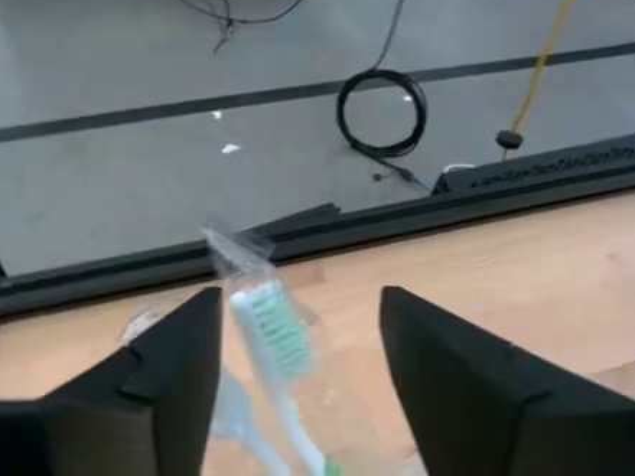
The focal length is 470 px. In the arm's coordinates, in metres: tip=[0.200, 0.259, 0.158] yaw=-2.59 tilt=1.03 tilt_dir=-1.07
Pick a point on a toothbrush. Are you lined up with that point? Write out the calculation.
Toothbrush: pixel (234, 426)
Going straight down, the gripper lands at: (252, 459)
Error right in the picture ~ -0.010 m
Error up in the picture ~ 0.017 m
Picture right, in the arm's axes = (cos(yaw), sin(yaw)) = (cos(-2.59), sin(-2.59)) = (-0.852, -0.524)
Picture up, in the arm's axes = (-sin(yaw), cos(yaw)) = (0.524, -0.852)
Move = error right * picture right + error up * picture up = -0.010 * (-0.852, -0.524) + 0.017 * (0.524, -0.852) = (0.017, -0.009) m
Target = tip + move = (0.200, 0.259) + (0.017, -0.009) = (0.217, 0.250) m
Length of the move = sqrt(0.017**2 + (-0.009)**2) = 0.019 m
Lined up (within 0.02 m)? 0.019 < 0.02, so yes
